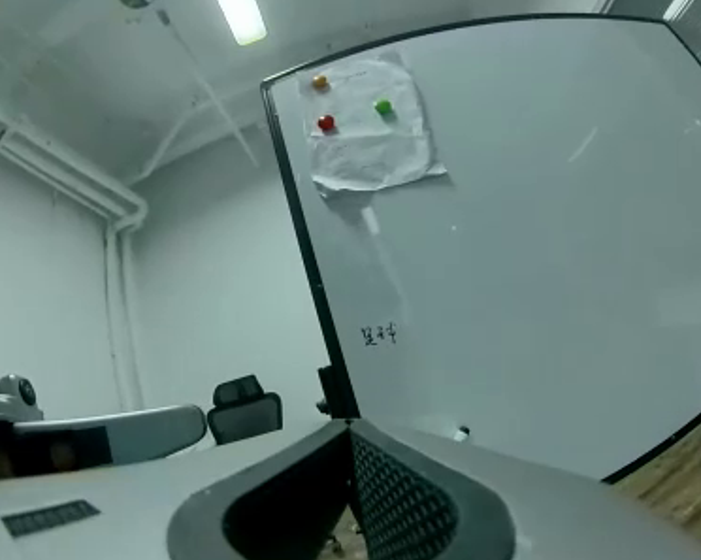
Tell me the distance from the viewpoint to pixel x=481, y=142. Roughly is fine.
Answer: 0.39 m
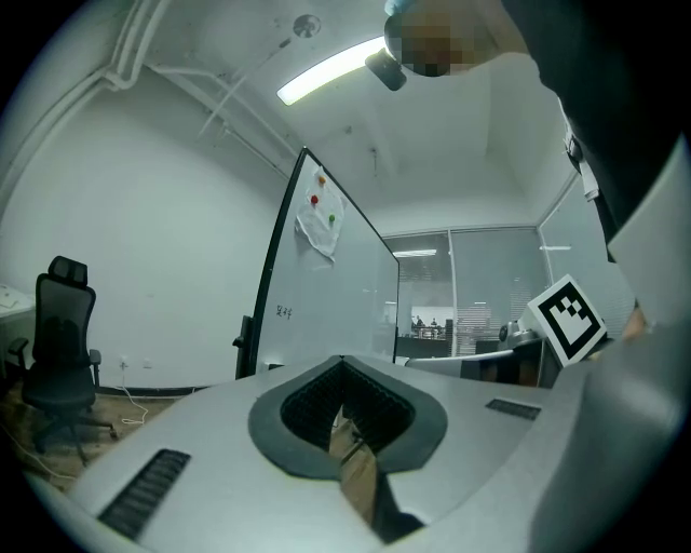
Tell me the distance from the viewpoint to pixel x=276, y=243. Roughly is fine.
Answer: 0.35 m
